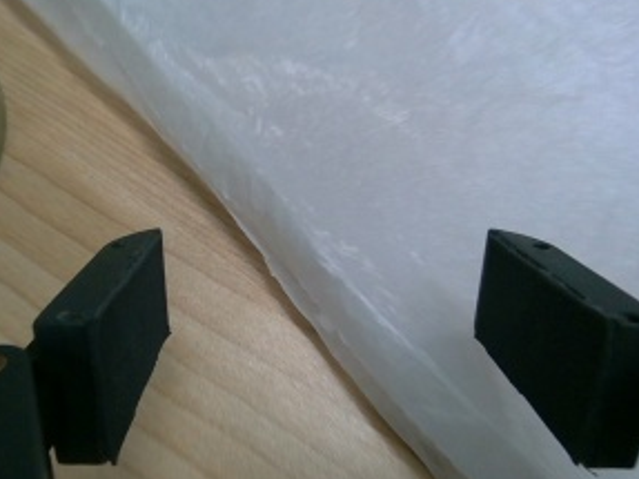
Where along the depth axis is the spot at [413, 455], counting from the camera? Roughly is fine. That's 11 cm.
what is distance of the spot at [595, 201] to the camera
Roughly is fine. Somewhere near 15 cm.
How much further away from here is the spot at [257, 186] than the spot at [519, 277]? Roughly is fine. About 6 cm.
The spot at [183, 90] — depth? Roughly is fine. 16 cm or so.
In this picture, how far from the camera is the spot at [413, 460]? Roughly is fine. I'd estimate 11 cm.
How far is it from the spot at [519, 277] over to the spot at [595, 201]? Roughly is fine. I get 8 cm.
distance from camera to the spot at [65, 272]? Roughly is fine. That's 12 cm.
